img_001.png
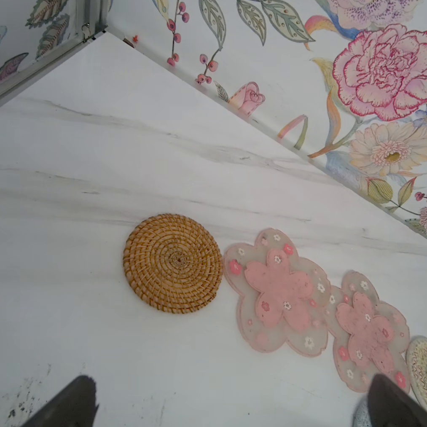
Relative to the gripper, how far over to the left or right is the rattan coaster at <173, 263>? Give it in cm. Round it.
Left 6 cm.
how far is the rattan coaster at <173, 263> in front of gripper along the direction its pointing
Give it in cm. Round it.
19 cm.
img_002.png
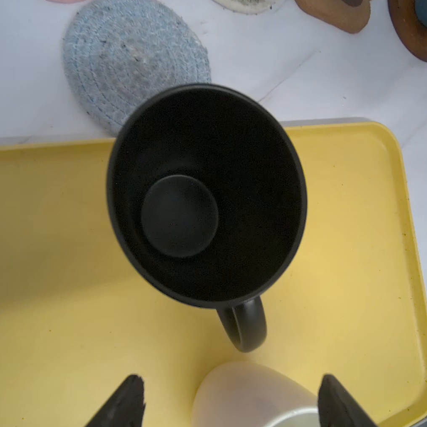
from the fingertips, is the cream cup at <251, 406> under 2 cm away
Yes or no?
No.
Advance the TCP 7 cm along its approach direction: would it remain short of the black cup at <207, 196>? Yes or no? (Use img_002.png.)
Yes.
